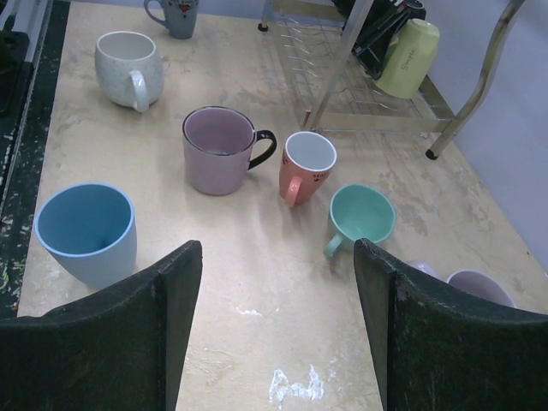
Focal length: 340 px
- How much is the width of the pale mug at 122,63? Round it.
- 9 cm
- 5.4 cm of clearance, enough for the lavender cup at 219,136?
- no
- What is the true 3D distance from the blue cup at 84,224 to the grey mug at 177,20? Round it.
- 47 cm
